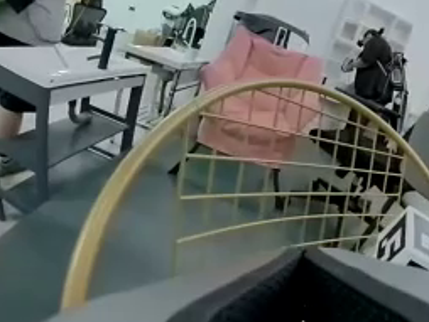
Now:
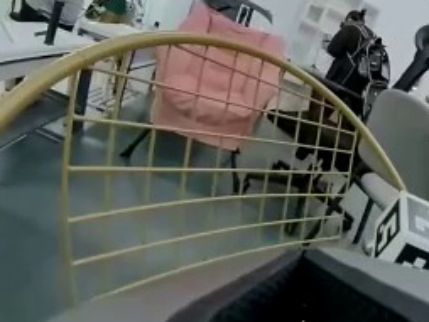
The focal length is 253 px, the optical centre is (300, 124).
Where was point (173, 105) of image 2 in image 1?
[218, 125]
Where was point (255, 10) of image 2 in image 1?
[292, 32]
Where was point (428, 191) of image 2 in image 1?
out of view
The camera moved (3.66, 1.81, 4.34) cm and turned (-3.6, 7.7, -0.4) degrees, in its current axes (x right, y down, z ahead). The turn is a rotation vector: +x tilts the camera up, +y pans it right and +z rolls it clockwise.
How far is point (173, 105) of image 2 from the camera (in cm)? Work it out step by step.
Match in image 1: (218, 125)
Lens distortion: too large to triangulate
Depth by eye: about 110.9 cm
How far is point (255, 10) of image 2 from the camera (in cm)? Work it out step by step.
Match in image 1: (292, 32)
Lens distortion: too large to triangulate
Depth by eye: about 206.6 cm
